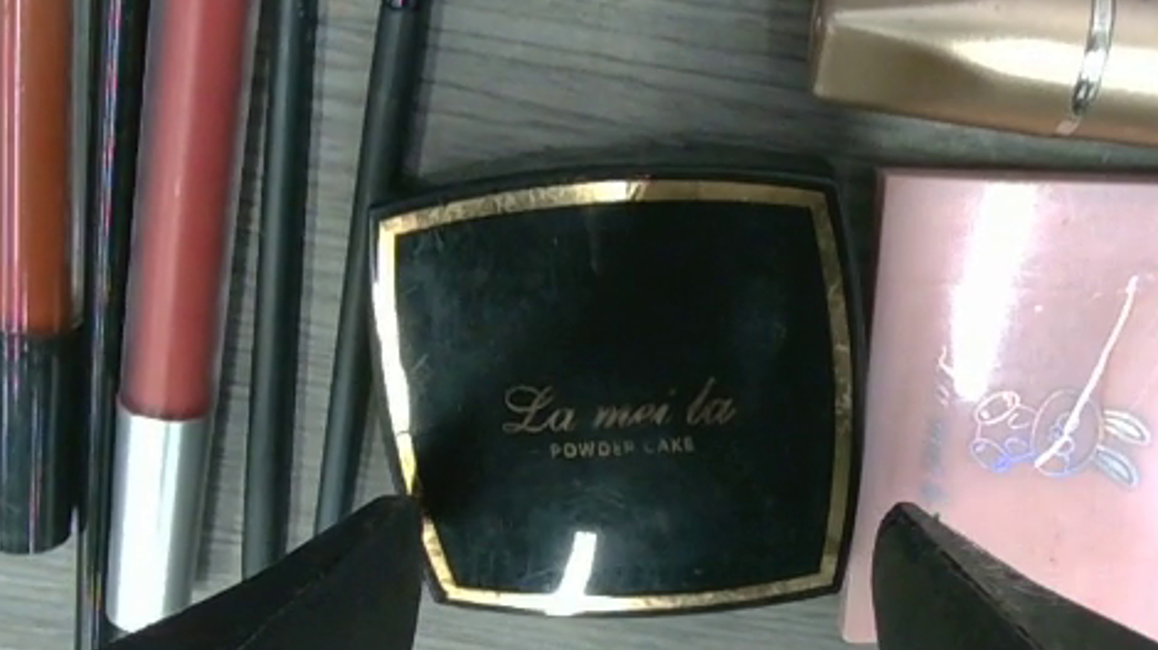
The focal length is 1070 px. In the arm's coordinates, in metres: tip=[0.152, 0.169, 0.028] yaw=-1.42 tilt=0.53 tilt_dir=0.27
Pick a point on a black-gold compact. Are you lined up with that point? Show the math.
Black-gold compact: at (617, 392)
Where the gripper would land: (641, 522)
Offset right in the image ≈ -0.003 m
Offset up in the image ≈ 0.020 m
Image right, in the arm's axes = (cos(yaw), sin(yaw)) = (cos(-1.42), sin(-1.42)) = (0.150, -0.989)
Image up, in the arm's axes = (-sin(yaw), cos(yaw)) = (0.989, 0.150)
Move = offset right * image right + offset up * image up = -0.003 * (0.150, -0.989) + 0.020 * (0.989, 0.150) = (0.019, 0.006) m
Target = tip + move = (0.152, 0.169) + (0.019, 0.006) = (0.171, 0.175) m
Distance to move = sqrt(0.019^2 + 0.006^2) = 0.01992 m
Lined up (within 0.02 m)? 0.01992 < 0.02, so yes
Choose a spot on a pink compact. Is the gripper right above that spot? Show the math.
Pink compact: at (1060, 397)
Where the gripper would land: (641, 522)
Offset right in the image ≈ 0.058 m
Offset up in the image ≈ 0.016 m
Image right, in the arm's axes = (cos(yaw), sin(yaw)) = (cos(-1.42), sin(-1.42)) = (0.150, -0.989)
Image up, in the arm's axes = (-sin(yaw), cos(yaw)) = (0.989, 0.150)
Move = offset right * image right + offset up * image up = 0.058 * (0.150, -0.989) + 0.016 * (0.989, 0.150) = (0.025, -0.055) m
Target = tip + move = (0.152, 0.169) + (0.025, -0.055) = (0.177, 0.114) m
Distance to move = sqrt(0.025^2 + (-0.055)^2) = 0.060 m
Lined up (within 0.02 m)? 0.060 >= 0.02, so no
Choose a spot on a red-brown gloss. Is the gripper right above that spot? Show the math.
Red-brown gloss: at (30, 190)
Where the gripper would land: (641, 522)
Offset right in the image ≈ -0.085 m
Offset up in the image ≈ 0.045 m
Image right, in the arm's axes = (cos(yaw), sin(yaw)) = (cos(-1.42), sin(-1.42)) = (0.150, -0.989)
Image up, in the arm's axes = (-sin(yaw), cos(yaw)) = (0.989, 0.150)
Move = offset right * image right + offset up * image up = -0.085 * (0.150, -0.989) + 0.045 * (0.989, 0.150) = (0.032, 0.091) m
Target = tip + move = (0.152, 0.169) + (0.032, 0.091) = (0.184, 0.260) m
Distance to move = sqrt(0.032^2 + 0.091^2) = 0.096 m
Lined up (within 0.02 m)? 0.096 >= 0.02, so no
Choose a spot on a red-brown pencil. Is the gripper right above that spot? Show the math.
Red-brown pencil: at (193, 163)
Where the gripper would land: (641, 522)
Offset right in the image ≈ -0.062 m
Offset up in the image ≈ 0.049 m
Image right, in the arm's axes = (cos(yaw), sin(yaw)) = (cos(-1.42), sin(-1.42)) = (0.150, -0.989)
Image up, in the arm's axes = (-sin(yaw), cos(yaw)) = (0.989, 0.150)
Move = offset right * image right + offset up * image up = -0.062 * (0.150, -0.989) + 0.049 * (0.989, 0.150) = (0.039, 0.069) m
Target = tip + move = (0.152, 0.169) + (0.039, 0.069) = (0.191, 0.238) m
Distance to move = sqrt(0.039^2 + 0.069^2) = 0.079 m
Lined up (within 0.02 m)? 0.079 >= 0.02, so no
